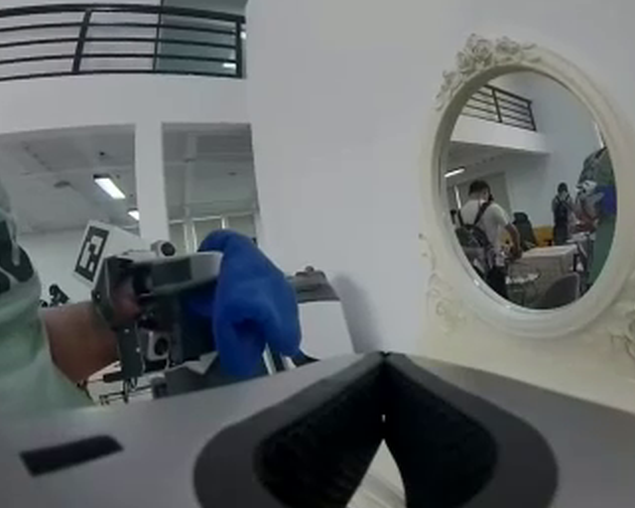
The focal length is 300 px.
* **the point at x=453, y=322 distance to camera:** 0.781 m.
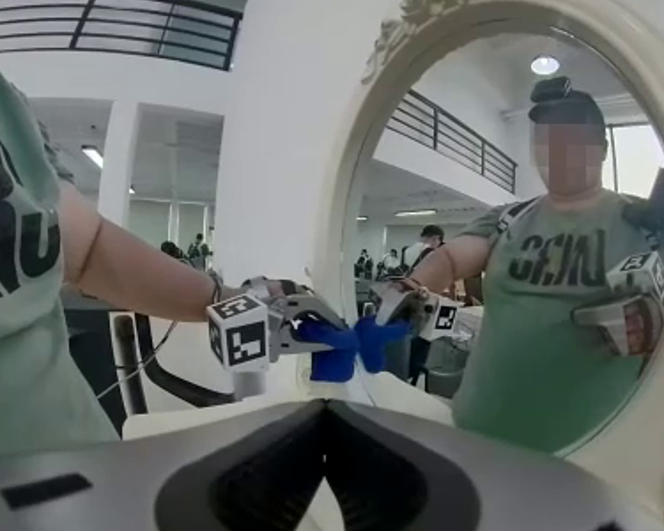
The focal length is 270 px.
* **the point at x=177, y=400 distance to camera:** 0.702 m.
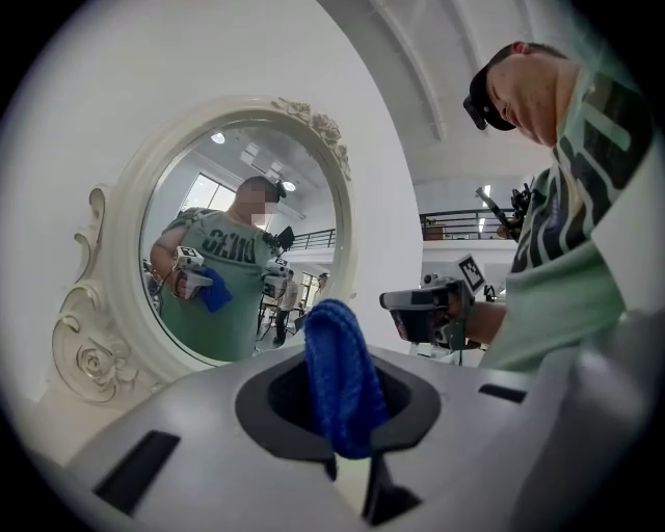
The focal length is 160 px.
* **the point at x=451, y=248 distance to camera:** 3.073 m.
